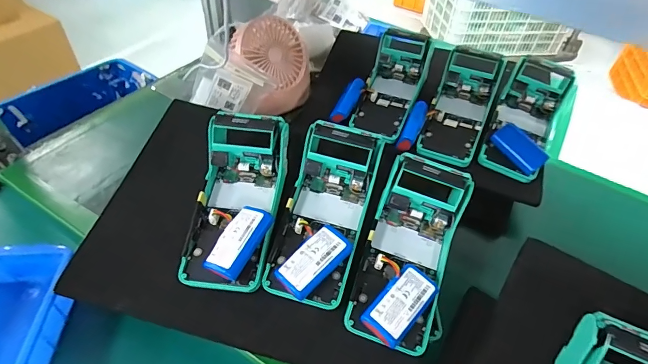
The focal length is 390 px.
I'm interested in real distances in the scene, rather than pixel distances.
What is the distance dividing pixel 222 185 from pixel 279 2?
51.3 cm

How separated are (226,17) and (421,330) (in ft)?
2.423

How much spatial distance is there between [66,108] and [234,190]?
82.4 cm

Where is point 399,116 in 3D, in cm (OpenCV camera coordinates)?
(11.0, -9.4, 55.2)

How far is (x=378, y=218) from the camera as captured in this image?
0.376 metres

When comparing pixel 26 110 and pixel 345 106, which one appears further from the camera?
pixel 26 110

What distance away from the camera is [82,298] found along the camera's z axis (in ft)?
1.349

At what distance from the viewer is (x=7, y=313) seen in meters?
0.422

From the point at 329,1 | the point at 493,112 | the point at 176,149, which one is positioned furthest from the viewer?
the point at 329,1

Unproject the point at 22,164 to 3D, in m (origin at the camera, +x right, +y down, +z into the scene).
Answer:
(-0.403, -0.024, 0.532)

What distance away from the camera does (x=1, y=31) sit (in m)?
1.203

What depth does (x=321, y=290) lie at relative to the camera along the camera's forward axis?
13.67 inches

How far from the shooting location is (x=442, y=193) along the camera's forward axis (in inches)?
15.57

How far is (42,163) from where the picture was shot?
528mm

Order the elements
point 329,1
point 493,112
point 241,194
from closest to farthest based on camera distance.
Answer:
point 241,194 → point 493,112 → point 329,1

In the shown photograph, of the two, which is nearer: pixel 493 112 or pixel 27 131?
pixel 493 112

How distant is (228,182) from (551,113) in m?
0.446

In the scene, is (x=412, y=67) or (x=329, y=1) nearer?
(x=412, y=67)

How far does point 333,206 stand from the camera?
39.8cm

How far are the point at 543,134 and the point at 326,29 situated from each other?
385mm

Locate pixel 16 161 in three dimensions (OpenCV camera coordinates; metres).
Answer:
(-0.411, -0.027, 0.533)

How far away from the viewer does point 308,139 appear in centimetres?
37.8

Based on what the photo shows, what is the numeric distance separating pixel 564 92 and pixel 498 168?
5.59 inches
